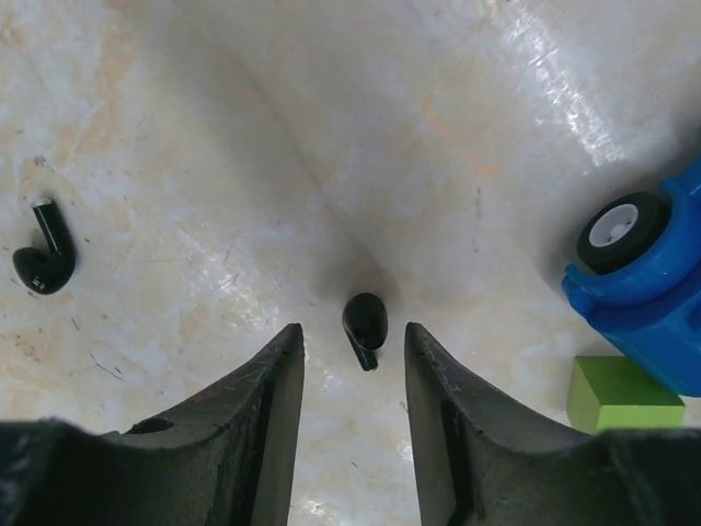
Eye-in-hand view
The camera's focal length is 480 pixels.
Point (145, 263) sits 16.5 centimetres from the camera.
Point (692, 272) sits 11.3 centimetres from the camera.
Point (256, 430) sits 7.8 centimetres from the camera.
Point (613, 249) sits 12.5 centimetres from the camera.
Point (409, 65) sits 12.9 centimetres from the camera.
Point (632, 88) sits 12.5 centimetres from the camera.
